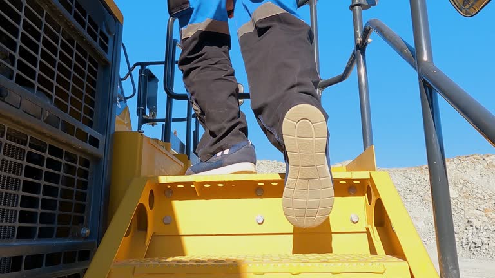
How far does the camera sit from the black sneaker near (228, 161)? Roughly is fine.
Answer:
It's about 1.71 metres away.
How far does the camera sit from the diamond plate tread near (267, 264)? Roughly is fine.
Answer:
It's about 1.43 metres away.
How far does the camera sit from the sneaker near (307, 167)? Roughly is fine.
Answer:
It's about 1.49 metres away.
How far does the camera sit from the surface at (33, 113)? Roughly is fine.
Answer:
It's about 1.52 metres away.
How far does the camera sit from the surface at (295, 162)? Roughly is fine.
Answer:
It's about 1.49 metres away.
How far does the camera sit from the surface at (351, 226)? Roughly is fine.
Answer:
It's about 1.69 metres away.
